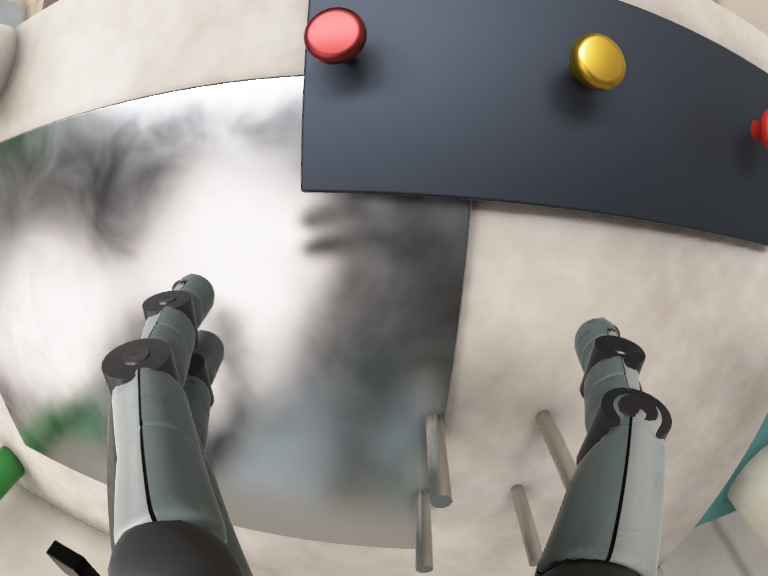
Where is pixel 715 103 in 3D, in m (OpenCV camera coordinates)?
(0.208, -0.116, 0.146)

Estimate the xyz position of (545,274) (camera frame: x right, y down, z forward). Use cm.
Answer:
(9.5, -0.8, 20.6)

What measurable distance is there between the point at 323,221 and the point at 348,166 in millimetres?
35

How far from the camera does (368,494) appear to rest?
26.6 centimetres

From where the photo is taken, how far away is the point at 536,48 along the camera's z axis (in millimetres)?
151

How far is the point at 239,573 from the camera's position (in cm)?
3.6

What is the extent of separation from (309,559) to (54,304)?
353 millimetres

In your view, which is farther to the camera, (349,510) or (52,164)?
(349,510)

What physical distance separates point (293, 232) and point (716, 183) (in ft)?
0.88

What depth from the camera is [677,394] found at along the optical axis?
23.1 centimetres

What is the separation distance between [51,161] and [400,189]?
10.36 inches

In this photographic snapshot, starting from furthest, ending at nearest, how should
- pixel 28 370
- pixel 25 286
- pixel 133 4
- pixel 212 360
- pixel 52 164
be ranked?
pixel 28 370, pixel 25 286, pixel 52 164, pixel 133 4, pixel 212 360

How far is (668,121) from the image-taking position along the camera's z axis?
155 mm

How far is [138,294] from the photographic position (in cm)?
21.9

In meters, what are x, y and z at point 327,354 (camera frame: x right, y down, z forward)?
(-0.035, 0.041, 0.225)

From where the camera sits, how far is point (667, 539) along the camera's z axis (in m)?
0.31

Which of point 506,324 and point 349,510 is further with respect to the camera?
point 349,510

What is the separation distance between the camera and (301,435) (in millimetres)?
248

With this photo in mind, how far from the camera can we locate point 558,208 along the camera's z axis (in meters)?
0.18

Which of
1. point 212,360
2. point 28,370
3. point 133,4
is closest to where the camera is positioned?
point 212,360

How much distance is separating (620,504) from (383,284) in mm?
170

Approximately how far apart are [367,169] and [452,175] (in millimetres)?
42
